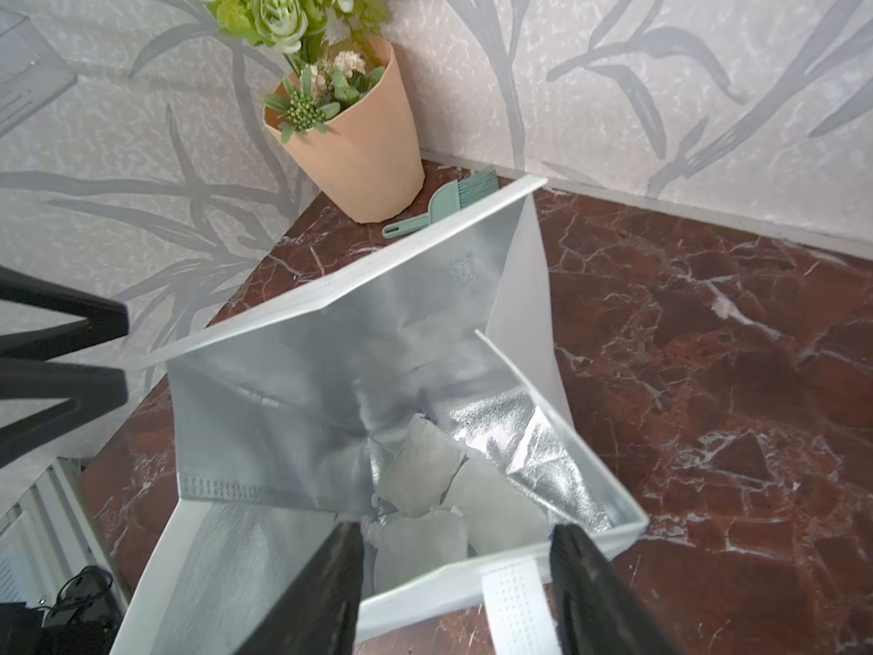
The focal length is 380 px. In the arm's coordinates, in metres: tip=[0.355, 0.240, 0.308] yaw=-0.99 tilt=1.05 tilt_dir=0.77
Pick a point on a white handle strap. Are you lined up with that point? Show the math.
White handle strap: pixel (516, 605)
Going straight down, the gripper lands at: (500, 550)
Error right in the picture ≈ 0.006 m
Error up in the picture ≈ -0.015 m
Picture right, in the arm's axes = (cos(yaw), sin(yaw)) = (cos(-0.99), sin(-0.99)) = (0.549, -0.836)
Picture up, in the arm's axes = (-sin(yaw), cos(yaw)) = (0.836, 0.549)
Move = error right * picture right + error up * picture up = 0.006 * (0.549, -0.836) + (-0.015) * (0.836, 0.549) = (-0.009, -0.013) m
Target = tip + move = (0.355, 0.240) + (-0.009, -0.013) = (0.346, 0.227) m
Length of the move = sqrt((-0.009)^2 + (-0.013)^2) = 0.016 m
Lined up (within 0.02 m)? 0.016 < 0.02, so yes
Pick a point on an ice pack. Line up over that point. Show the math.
Ice pack: pixel (425, 473)
Going straight down, the gripper lands at: (500, 550)
Error right in the picture ≈ -0.120 m
Error up in the picture ≈ 0.075 m
Picture right, in the arm's axes = (cos(yaw), sin(yaw)) = (cos(-0.99), sin(-0.99)) = (0.549, -0.836)
Picture up, in the arm's axes = (-sin(yaw), cos(yaw)) = (0.836, 0.549)
Move = error right * picture right + error up * picture up = -0.120 * (0.549, -0.836) + 0.075 * (0.836, 0.549) = (-0.003, 0.141) m
Target = tip + move = (0.355, 0.240) + (-0.003, 0.141) = (0.352, 0.381) m
Length of the move = sqrt((-0.003)^2 + 0.141^2) = 0.141 m
Lined up before the move (within 0.02 m)? 0.141 >= 0.02, so no
